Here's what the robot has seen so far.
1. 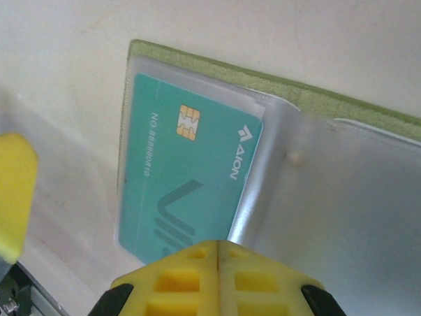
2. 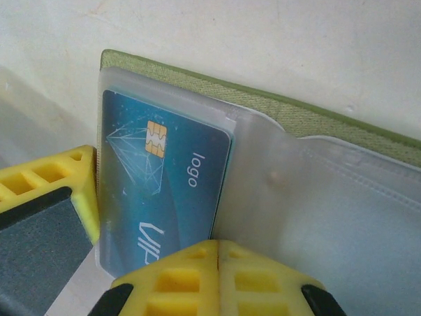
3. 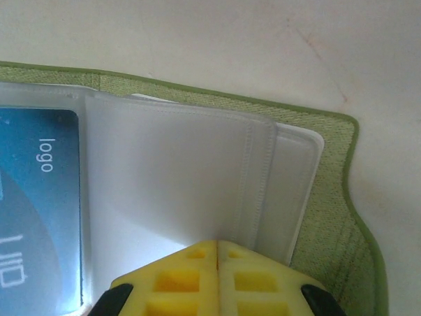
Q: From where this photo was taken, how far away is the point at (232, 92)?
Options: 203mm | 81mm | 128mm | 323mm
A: 81mm
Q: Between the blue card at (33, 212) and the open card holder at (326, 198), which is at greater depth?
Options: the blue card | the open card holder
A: the blue card
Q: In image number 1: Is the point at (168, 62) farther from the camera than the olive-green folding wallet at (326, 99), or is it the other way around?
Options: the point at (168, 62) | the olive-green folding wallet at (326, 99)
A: the point at (168, 62)
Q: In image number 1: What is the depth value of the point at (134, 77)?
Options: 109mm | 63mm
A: 109mm
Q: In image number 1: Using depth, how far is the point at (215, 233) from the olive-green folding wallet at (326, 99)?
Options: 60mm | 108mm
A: 60mm
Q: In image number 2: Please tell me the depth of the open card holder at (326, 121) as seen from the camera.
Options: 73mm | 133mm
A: 73mm
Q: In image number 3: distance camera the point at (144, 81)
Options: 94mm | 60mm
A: 94mm
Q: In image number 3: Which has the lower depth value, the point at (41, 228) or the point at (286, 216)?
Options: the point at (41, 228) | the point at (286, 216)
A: the point at (286, 216)
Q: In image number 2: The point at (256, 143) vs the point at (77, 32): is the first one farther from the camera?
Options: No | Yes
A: No
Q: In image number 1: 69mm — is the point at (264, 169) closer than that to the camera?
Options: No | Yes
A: No
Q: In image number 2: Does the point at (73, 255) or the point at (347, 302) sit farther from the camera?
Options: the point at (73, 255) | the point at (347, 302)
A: the point at (73, 255)
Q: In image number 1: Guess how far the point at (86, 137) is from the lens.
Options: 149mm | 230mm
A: 149mm
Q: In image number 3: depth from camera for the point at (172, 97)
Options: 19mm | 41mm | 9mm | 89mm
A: 89mm
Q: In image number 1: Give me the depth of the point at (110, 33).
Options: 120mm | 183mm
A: 120mm
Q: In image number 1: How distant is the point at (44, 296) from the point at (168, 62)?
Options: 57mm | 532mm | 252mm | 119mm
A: 252mm
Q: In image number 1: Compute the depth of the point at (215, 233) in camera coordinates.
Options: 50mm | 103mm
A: 103mm
